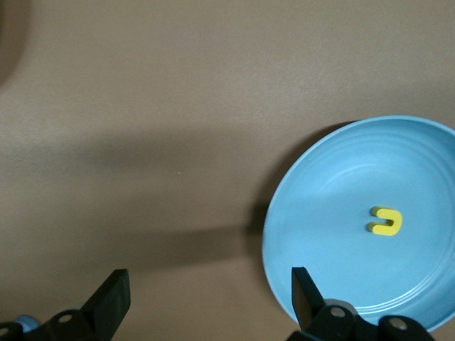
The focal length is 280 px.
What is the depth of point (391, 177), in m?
0.232
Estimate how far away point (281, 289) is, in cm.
22.7
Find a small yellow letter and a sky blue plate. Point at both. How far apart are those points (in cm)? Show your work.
Small yellow letter: at (388, 223), depth ≈ 23.5 cm
Sky blue plate: at (333, 206), depth ≈ 23.4 cm
Offset across the image ≈ 5.0 cm
Depth offset = 23.5 - 23.4 = 0.1 cm
Straight-line distance = sqrt(offset across the image^2 + depth offset^2) = sqrt(5.0^2 + 0.1^2) = 5.0 cm
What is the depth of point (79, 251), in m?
0.239
